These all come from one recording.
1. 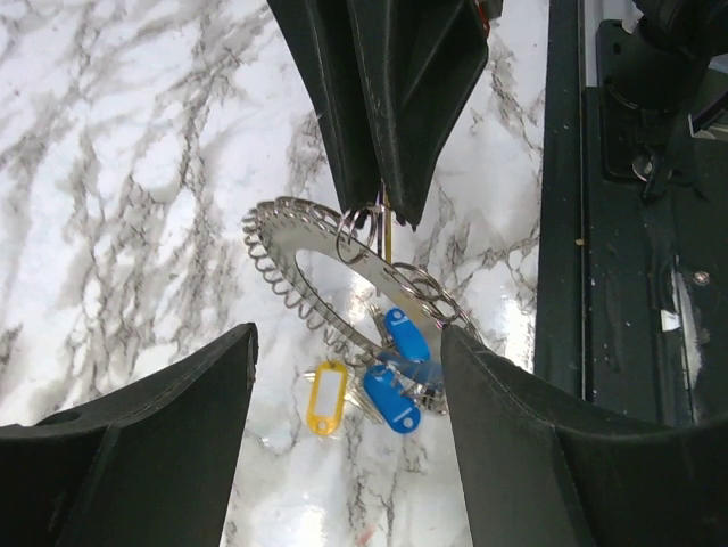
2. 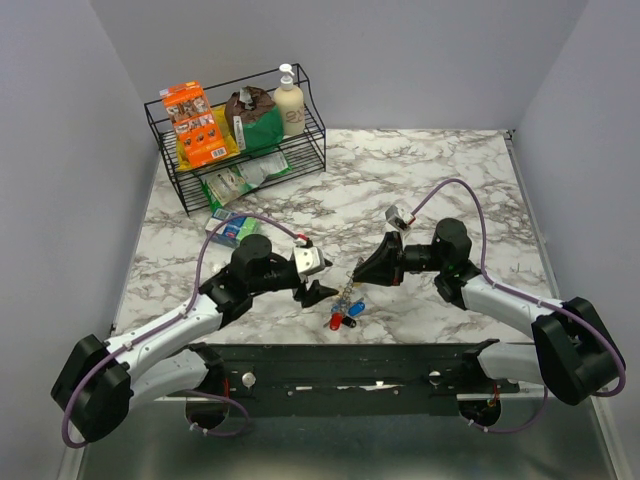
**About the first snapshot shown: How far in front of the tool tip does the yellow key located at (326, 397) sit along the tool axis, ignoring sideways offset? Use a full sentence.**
Counting only the direction the gripper points, the yellow key located at (326, 397) is ahead of the jaw tips by 49 mm.

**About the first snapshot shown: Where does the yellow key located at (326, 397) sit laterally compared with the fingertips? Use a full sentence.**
The lateral move that lines the hand up with the yellow key located at (326, 397) is 20 mm to the left.

